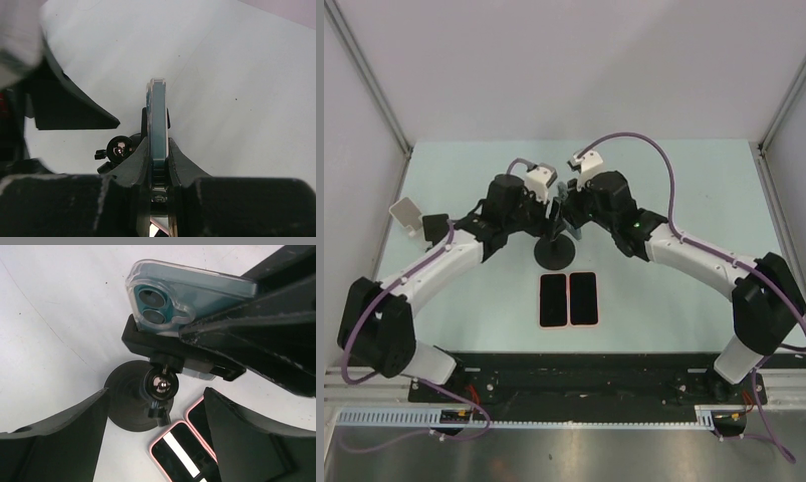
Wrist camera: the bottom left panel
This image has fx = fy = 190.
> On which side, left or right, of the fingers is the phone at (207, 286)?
Right
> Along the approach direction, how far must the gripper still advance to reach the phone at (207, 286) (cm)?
~0.6 centimetres
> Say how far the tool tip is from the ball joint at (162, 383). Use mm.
~5 millimetres
